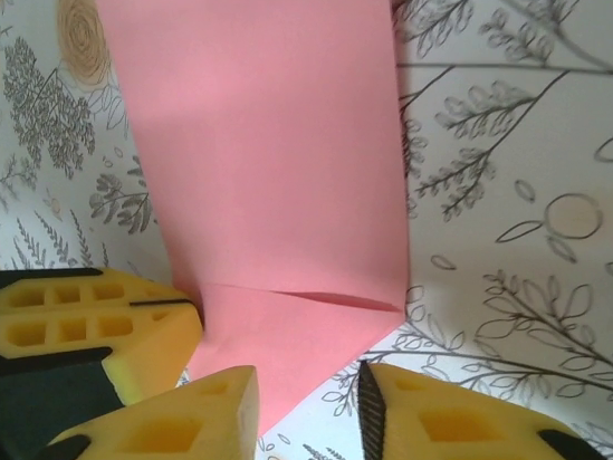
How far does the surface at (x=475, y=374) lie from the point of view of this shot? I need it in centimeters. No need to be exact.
10 centimeters

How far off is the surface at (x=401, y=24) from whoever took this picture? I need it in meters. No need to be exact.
0.09 meters

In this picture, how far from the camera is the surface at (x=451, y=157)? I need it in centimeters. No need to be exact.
9 centimeters

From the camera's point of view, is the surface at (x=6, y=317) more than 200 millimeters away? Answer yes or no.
no

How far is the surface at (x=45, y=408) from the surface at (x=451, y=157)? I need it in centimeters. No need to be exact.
12 centimeters

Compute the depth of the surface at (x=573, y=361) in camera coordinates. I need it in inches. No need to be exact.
3 inches

